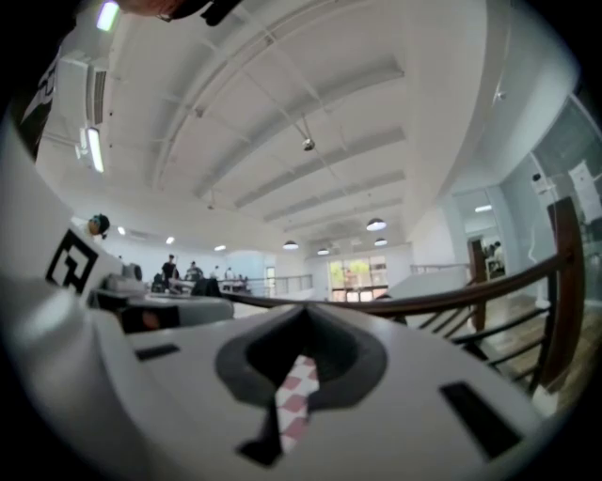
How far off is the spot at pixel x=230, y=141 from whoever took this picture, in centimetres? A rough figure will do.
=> 236
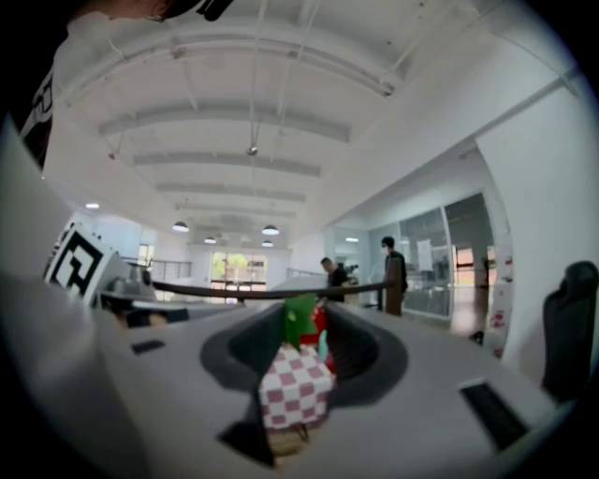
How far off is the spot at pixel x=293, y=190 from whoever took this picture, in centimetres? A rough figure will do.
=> 477
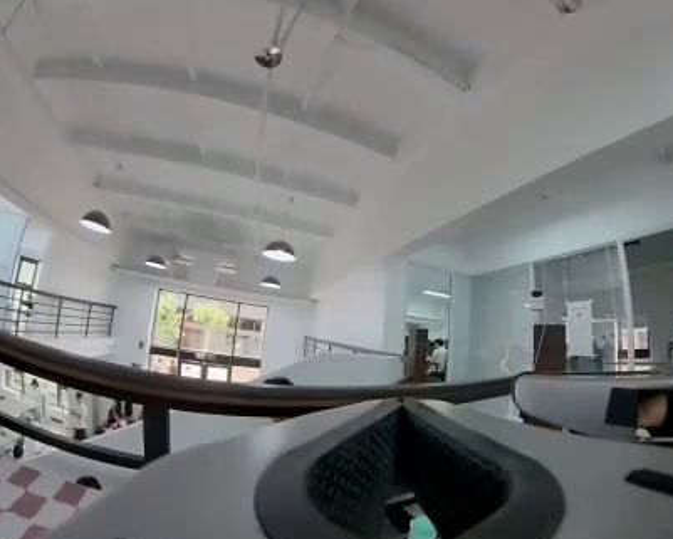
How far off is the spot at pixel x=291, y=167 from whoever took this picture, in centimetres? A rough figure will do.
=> 421
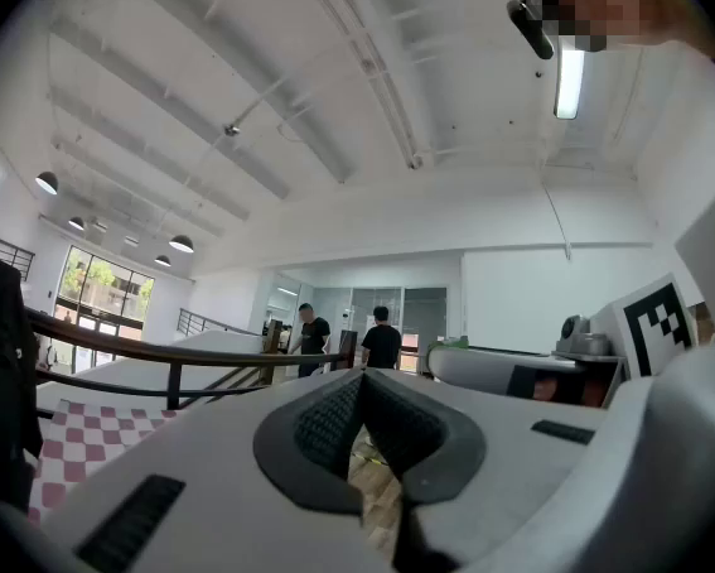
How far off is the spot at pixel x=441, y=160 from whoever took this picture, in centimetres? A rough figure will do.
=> 203
